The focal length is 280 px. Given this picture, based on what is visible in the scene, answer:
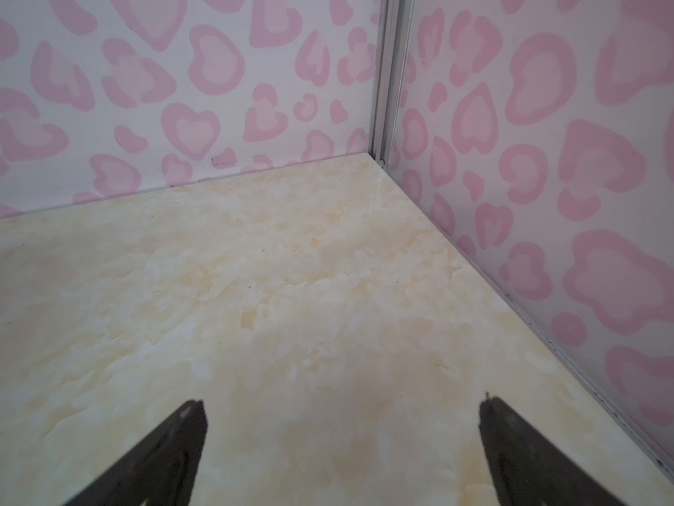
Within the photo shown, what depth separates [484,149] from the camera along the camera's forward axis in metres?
0.335

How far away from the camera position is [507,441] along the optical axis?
80 millimetres

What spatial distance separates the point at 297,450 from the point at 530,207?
0.307m

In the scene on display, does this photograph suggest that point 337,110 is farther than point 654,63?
Yes

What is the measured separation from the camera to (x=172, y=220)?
1.170ft

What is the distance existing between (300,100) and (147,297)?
0.328 m

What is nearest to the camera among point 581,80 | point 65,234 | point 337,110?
point 581,80

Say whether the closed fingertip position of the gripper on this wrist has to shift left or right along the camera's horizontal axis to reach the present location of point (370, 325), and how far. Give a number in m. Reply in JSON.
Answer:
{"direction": "right", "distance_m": 0.029}

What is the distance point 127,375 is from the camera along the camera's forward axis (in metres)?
0.226

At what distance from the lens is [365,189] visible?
0.413m

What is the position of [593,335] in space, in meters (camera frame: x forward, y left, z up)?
(0.270, -0.248, -0.074)

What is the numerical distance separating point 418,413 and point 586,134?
0.254 meters

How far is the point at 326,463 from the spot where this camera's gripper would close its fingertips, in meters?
0.125

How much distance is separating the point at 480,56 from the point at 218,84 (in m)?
0.326

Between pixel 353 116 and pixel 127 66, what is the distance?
1.023 feet

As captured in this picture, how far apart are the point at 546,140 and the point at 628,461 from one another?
0.809ft

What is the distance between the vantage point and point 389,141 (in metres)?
0.505

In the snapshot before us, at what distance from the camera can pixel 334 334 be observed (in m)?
0.255

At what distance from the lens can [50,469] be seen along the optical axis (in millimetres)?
184

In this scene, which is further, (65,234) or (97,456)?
(65,234)

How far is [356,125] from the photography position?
49.3 cm

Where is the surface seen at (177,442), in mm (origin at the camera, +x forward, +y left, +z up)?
(80, 45, -50)

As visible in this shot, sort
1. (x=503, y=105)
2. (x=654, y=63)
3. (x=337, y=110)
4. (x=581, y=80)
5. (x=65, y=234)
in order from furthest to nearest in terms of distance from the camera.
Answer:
(x=337, y=110)
(x=65, y=234)
(x=503, y=105)
(x=581, y=80)
(x=654, y=63)

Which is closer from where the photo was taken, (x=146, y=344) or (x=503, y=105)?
(x=146, y=344)

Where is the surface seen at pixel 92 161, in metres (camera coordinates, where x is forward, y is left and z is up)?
(0.383, 0.329, 0.114)

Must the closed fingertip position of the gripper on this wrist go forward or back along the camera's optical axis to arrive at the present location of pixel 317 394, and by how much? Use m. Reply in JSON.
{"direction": "forward", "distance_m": 0.124}

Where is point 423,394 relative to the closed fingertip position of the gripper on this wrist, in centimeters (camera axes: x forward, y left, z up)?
(12.6, -6.7, -5.3)
